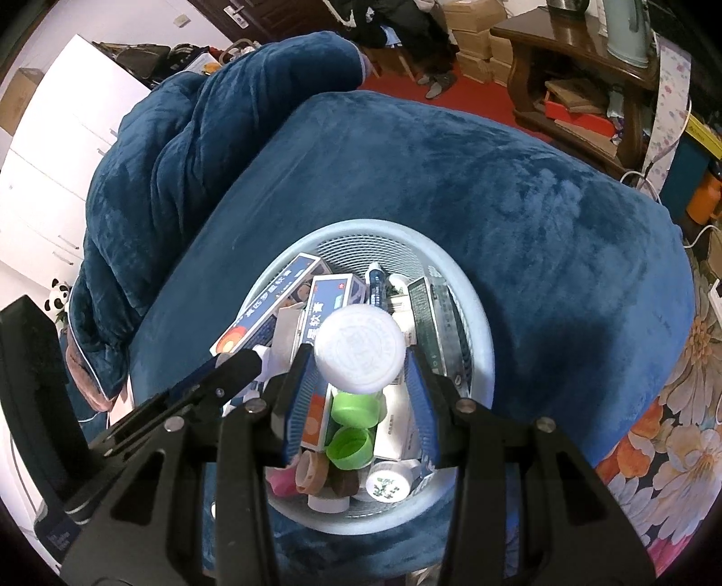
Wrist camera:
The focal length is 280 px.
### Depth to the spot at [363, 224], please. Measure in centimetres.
23.3cm

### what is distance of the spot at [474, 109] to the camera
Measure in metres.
0.955m

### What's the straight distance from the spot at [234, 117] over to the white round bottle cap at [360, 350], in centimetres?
73.6cm

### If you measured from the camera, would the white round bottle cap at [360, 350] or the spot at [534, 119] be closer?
The white round bottle cap at [360, 350]

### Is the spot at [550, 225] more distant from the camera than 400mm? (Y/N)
N

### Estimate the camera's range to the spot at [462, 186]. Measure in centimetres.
27.6cm

